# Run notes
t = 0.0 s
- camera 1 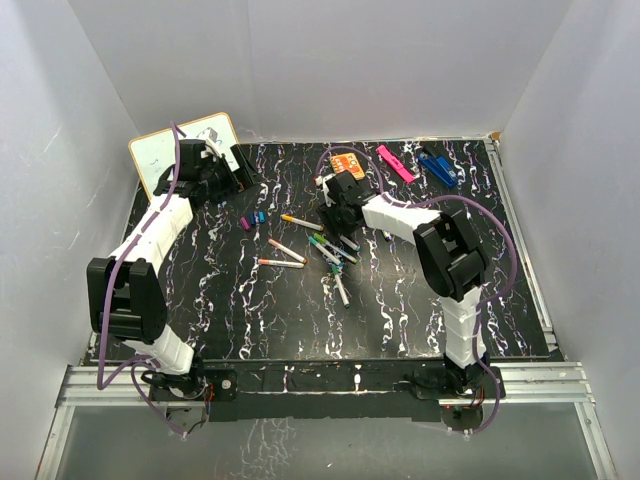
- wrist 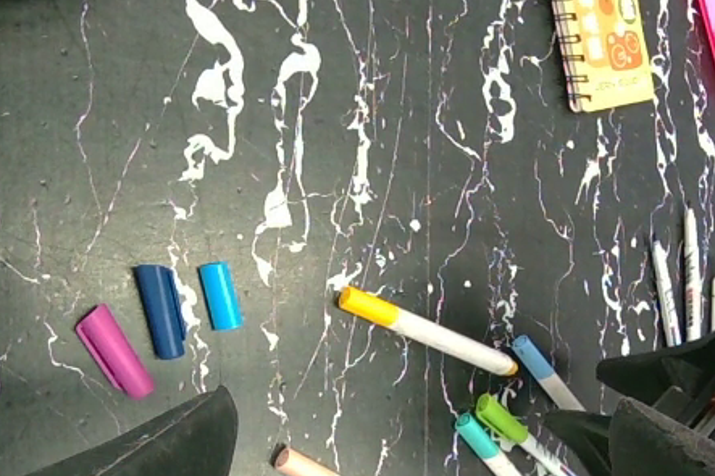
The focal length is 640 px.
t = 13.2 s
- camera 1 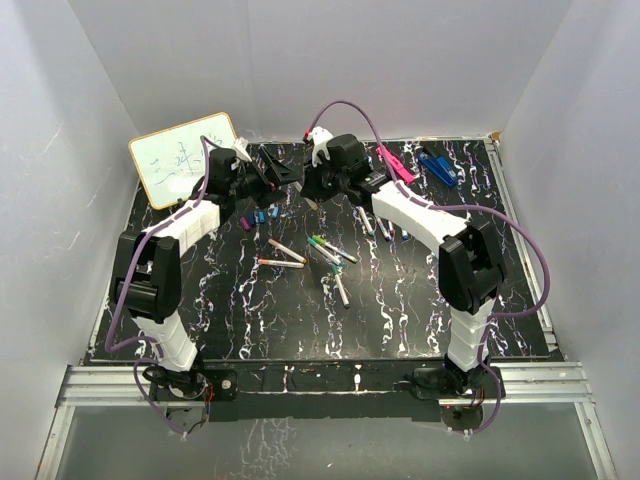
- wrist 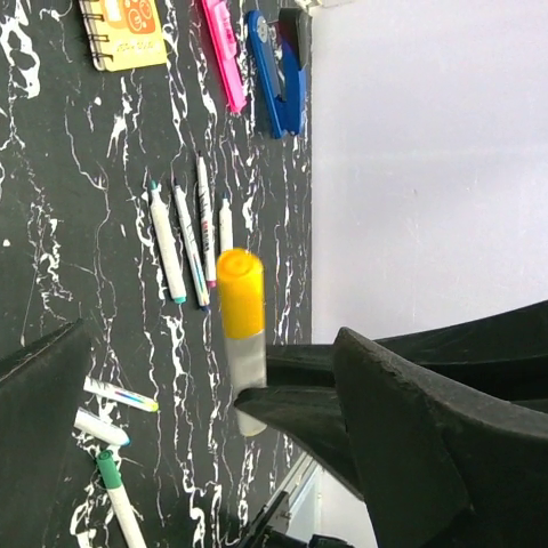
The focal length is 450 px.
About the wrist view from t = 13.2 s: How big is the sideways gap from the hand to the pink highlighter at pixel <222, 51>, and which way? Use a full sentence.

To be in line with the pink highlighter at pixel <222, 51>, the fingertips should slide 0.7 cm to the right.

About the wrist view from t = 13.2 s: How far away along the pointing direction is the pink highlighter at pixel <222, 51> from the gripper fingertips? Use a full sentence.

The fingertips would come level with the pink highlighter at pixel <222, 51> after a forward move of 37.9 cm.

